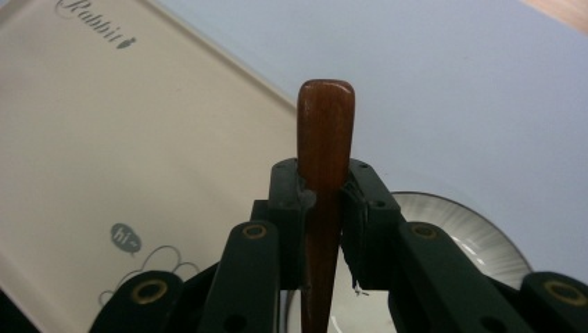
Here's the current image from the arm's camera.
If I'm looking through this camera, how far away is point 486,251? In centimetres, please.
21.7 centimeters.
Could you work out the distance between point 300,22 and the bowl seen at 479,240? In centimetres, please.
25.1 centimeters.
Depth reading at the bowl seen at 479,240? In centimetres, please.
21.9 centimeters.
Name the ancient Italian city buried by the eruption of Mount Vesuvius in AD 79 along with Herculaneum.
Pompeii was buried along with Herculaneum in AD 79.
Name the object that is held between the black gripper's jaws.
A brown wooden handle is between the gripper's jaws.
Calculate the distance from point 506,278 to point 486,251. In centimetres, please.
2.2 centimeters.
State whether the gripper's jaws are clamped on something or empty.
The jaws are clamped on something.
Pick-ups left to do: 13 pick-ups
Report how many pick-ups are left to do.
There are 13 pick-ups left to do.
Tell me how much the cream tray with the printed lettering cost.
I can't tell what the tray cost from the photo.
